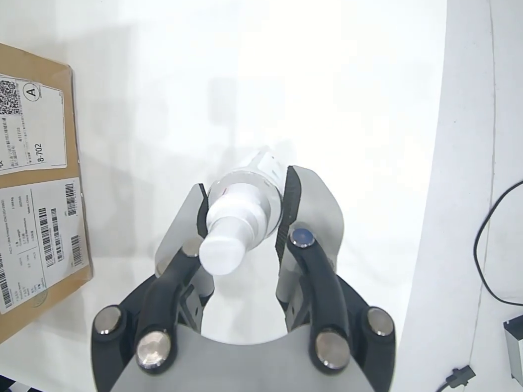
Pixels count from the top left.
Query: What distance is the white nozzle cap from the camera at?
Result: Roughly 7.6 cm.
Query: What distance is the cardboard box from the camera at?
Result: Roughly 18.6 cm.
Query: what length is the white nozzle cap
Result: Roughly 2.0 cm.
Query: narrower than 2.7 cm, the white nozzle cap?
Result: Yes.
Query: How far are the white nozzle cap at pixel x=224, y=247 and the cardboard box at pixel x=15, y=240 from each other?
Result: Roughly 21.7 cm.
